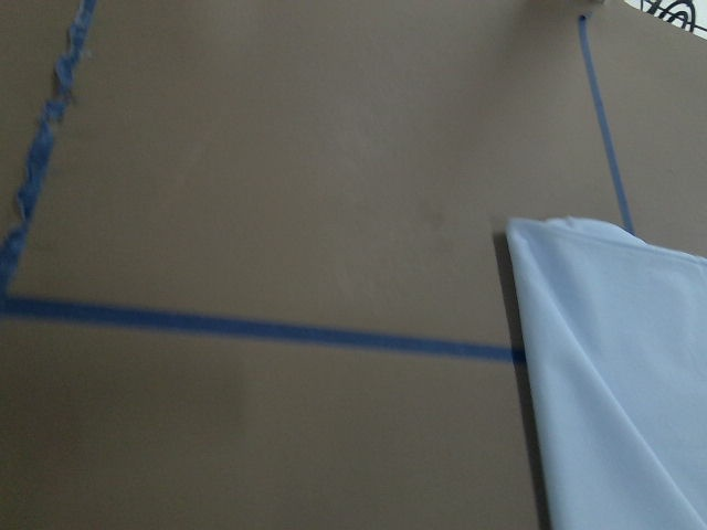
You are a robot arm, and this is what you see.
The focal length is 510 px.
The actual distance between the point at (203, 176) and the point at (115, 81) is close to 7.0 centimeters.
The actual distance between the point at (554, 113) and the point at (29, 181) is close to 36.9 centimeters.
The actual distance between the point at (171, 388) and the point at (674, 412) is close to 31.9 centimeters.
